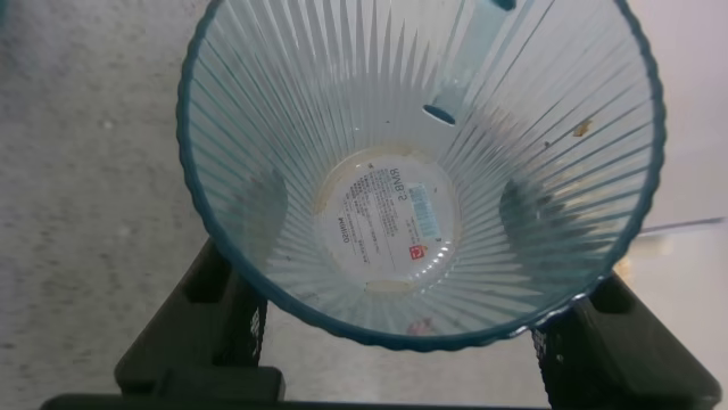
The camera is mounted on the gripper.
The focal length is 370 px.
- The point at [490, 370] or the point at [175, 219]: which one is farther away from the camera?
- the point at [490, 370]
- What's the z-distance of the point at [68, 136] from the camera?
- about 21 centimetres
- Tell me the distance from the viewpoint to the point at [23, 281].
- about 19 centimetres
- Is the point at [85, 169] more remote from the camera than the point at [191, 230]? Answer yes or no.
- no
